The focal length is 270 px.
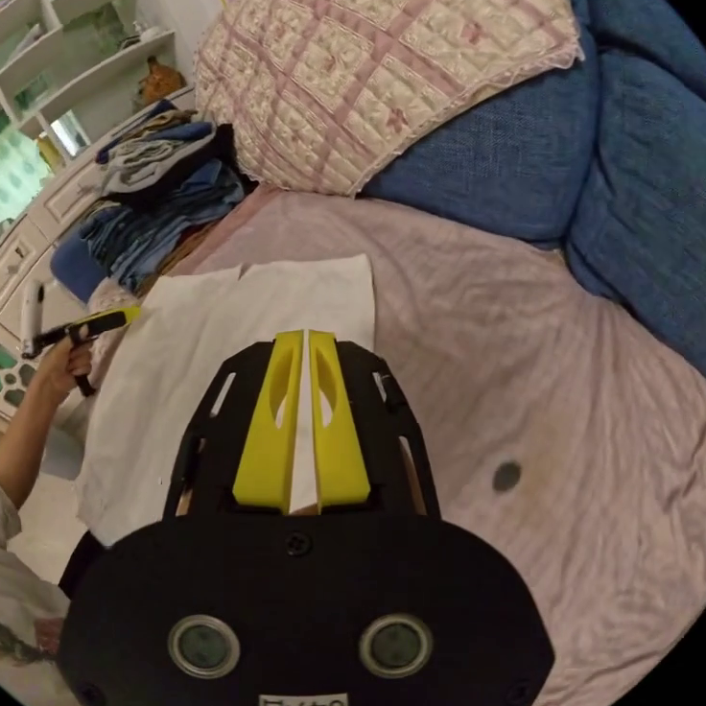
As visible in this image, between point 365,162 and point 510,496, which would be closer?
point 510,496

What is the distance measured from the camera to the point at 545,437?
28.4 centimetres

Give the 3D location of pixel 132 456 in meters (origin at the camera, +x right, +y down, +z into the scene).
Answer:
(-0.414, 0.206, 0.389)

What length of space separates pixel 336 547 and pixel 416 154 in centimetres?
52.4

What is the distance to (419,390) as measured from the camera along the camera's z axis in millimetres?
353

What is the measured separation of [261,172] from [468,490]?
0.907 m

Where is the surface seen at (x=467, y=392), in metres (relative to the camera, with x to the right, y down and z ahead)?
(0.149, 0.052, 0.337)

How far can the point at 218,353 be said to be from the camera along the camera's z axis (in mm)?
467

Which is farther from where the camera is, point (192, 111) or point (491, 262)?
point (192, 111)

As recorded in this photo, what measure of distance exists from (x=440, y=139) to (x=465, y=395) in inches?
15.43

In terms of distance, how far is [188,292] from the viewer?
590 millimetres

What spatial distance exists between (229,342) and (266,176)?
0.562m

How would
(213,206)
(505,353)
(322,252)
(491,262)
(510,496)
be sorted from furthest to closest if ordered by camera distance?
(213,206) > (322,252) > (491,262) > (505,353) > (510,496)

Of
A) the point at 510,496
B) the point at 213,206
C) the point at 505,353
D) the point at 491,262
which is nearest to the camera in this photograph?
the point at 510,496

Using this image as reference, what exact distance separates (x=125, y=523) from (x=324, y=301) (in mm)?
553

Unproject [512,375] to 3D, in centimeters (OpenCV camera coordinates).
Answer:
(21.4, 3.1, 33.2)

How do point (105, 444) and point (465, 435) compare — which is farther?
point (105, 444)

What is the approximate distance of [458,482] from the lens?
0.944 ft

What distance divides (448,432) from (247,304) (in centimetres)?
42.8

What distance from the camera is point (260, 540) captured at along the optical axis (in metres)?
0.046

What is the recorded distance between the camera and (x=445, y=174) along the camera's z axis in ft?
1.293

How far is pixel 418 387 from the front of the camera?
35.6cm

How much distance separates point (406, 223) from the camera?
1.663 ft
